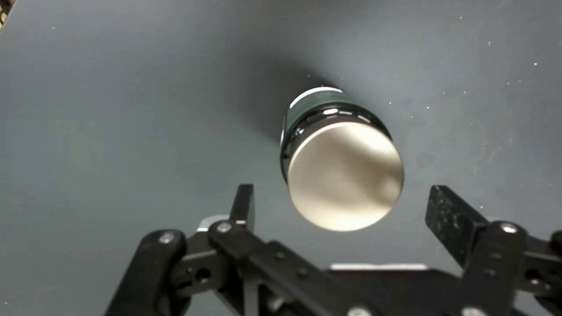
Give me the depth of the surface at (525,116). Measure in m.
0.263 metres.

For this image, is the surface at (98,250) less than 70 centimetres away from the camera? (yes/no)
Yes.

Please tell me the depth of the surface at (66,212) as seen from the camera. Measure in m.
0.297 metres, roughly.

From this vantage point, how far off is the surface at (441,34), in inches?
I'd say 9.6 inches.

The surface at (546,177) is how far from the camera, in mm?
That's 280 millimetres.

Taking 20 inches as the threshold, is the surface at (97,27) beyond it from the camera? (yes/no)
No.

